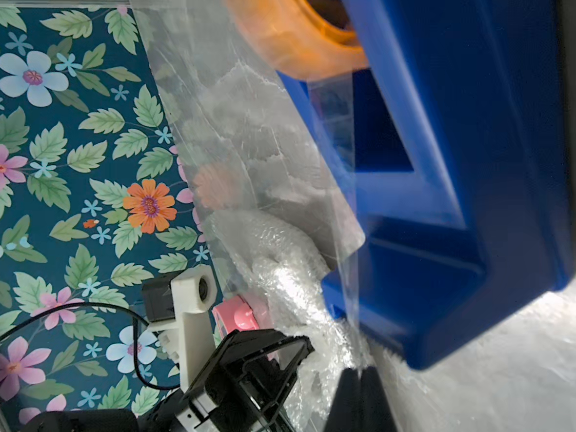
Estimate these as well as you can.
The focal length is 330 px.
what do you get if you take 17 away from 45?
28
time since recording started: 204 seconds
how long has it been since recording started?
it's been 204 seconds since recording started.
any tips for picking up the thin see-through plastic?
pinch it gently and lift slowly so it doesn't tear or snag.
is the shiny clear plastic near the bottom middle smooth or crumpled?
crumpled and bunched up
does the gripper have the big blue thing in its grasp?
no, the big blue thing isn't between the gripper's fingers.
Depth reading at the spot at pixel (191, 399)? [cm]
Roughly 26.7 cm.
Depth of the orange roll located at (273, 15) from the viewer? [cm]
I'd estimate 6.9 cm.
